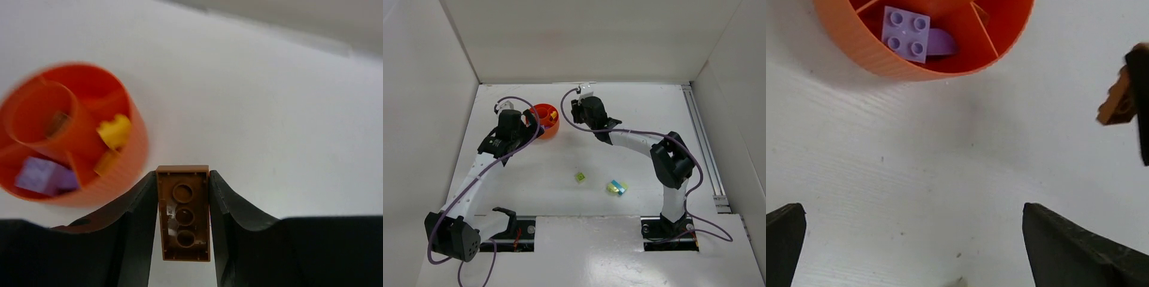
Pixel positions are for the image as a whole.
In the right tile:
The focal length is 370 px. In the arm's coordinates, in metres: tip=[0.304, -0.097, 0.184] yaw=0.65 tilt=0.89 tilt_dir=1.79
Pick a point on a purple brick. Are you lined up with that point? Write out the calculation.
Purple brick: at (907, 33)
Going straight down, the gripper lands at: (822, 171)
Error right in the picture ≈ 0.042 m
Error up in the picture ≈ 0.096 m
Picture right, in the arm's axes = (cos(yaw), sin(yaw)) = (cos(0.65), sin(0.65)) = (0.796, 0.605)
Picture up, in the arm's axes = (-sin(yaw), cos(yaw)) = (-0.605, 0.796)
Move = error right × picture right + error up × picture up = 0.042 × (0.796, 0.605) + 0.096 × (-0.605, 0.796) = (-0.025, 0.102) m
Goal = tip + move = (0.304, -0.097) + (-0.025, 0.102) = (0.279, 0.005) m
Length of the move = √((-0.025)² + 0.102²) = 0.105 m
Lined up (within 0.02 m)? 0.105 ≥ 0.02, so no
